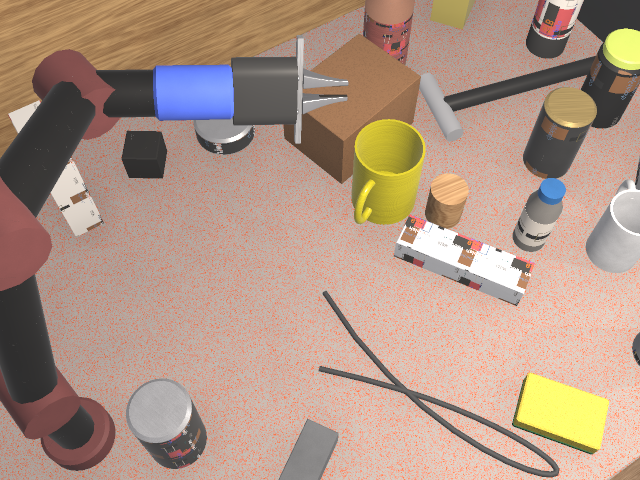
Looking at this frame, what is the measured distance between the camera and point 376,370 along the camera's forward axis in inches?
34.85

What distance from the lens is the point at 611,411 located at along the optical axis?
0.860m

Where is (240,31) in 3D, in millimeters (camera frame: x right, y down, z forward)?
(-140, -366, 1295)

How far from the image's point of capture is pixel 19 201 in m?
0.514

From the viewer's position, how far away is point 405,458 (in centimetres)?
83.4

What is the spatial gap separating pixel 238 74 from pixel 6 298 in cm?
29.0

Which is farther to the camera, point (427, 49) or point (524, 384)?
point (427, 49)

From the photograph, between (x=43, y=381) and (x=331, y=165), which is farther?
(x=331, y=165)

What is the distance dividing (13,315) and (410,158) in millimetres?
565

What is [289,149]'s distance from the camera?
41.26 inches

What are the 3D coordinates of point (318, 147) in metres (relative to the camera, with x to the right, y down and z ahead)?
(-0.002, -0.125, 0.996)

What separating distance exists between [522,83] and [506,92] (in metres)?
0.028

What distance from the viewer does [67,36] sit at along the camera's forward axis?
1.101m

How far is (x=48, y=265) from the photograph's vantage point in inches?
37.63

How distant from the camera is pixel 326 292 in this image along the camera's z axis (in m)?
0.929

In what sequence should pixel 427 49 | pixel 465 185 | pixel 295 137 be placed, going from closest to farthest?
pixel 295 137, pixel 465 185, pixel 427 49

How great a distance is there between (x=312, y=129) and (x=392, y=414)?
0.380 metres
